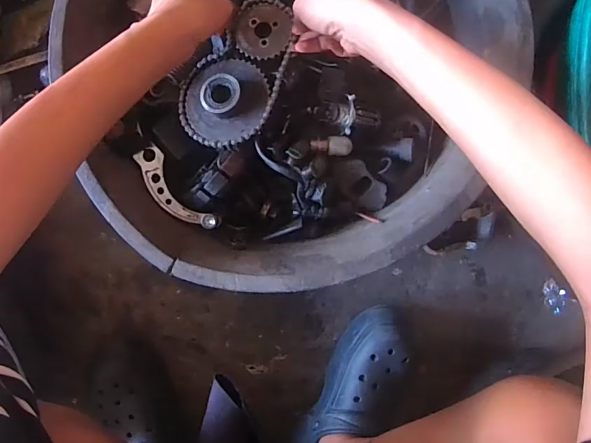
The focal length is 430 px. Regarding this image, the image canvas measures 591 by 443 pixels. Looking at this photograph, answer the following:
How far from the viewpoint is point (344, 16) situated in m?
0.259

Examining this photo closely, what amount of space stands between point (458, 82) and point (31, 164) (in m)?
0.231

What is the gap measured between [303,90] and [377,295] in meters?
0.292

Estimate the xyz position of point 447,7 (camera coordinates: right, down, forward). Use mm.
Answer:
(191, -247, 449)

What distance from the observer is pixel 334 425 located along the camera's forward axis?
1.535ft

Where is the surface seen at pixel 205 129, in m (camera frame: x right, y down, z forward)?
(-0.080, -0.083, 0.376)

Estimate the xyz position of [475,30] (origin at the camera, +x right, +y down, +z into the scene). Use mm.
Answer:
(205, -202, 414)

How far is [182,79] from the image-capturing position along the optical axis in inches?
14.88

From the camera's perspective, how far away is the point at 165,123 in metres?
0.394

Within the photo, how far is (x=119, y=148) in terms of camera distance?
38.1 cm

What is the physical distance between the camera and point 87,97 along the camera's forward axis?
21.4cm

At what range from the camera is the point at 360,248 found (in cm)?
37.3

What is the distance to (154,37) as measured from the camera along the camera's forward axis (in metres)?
0.244

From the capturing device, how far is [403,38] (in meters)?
0.234
